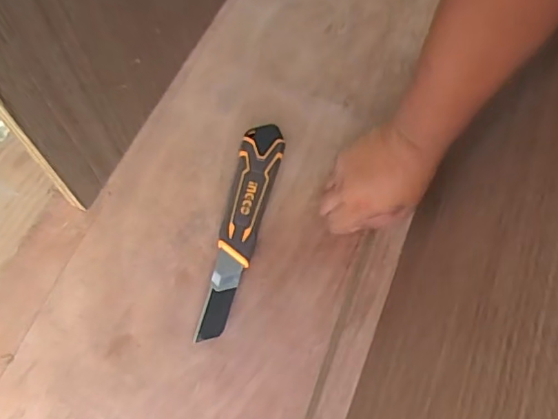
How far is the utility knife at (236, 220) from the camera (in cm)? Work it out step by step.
Edges: (269, 124), (214, 337)
Physical span across the view ≈ 22.4 cm
Span in pixels = sqrt((269 - 214)^2 + (337 - 124)^2) = 220 px
Focal length ≈ 550 px
Depth = focal length * physical span / span in pixels = 550 * 22.4 / 220 = 56.0 cm
